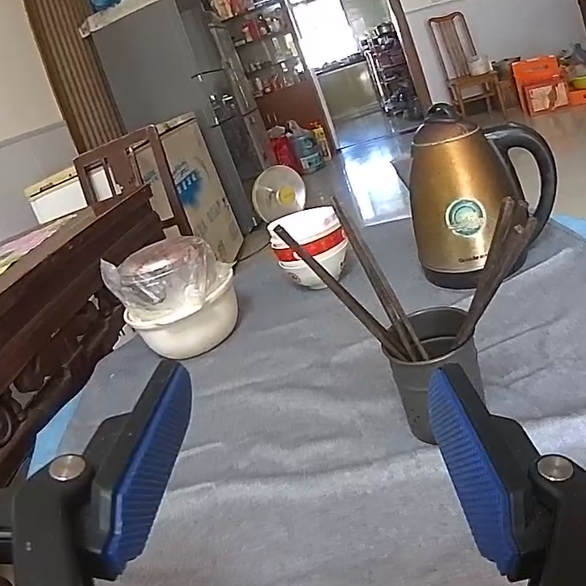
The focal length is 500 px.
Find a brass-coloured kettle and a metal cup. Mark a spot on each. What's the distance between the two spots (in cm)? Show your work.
Brass-coloured kettle: pixel (459, 176), depth ≈ 59.5 cm
Metal cup: pixel (438, 326), depth ≈ 42.9 cm
Difference across the image ≈ 17.2 cm
Depth difference = 59.5 - 42.9 = 16.6 cm
Distance = √(difference across the image² + depth difference²) = √(17.2² + 16.6²) = 23.9 cm
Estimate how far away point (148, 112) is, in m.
3.058
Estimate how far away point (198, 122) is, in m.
3.040
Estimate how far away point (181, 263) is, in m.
0.681
